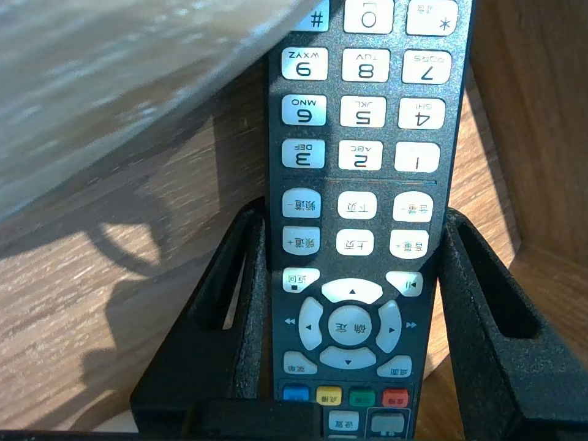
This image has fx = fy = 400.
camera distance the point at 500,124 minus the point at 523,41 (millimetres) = 29
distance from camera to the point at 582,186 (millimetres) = 124
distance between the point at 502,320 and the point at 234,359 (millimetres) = 53
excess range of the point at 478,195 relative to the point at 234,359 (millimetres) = 94
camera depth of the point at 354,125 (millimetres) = 89
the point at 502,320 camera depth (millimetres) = 77
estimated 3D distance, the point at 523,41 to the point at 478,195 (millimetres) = 61
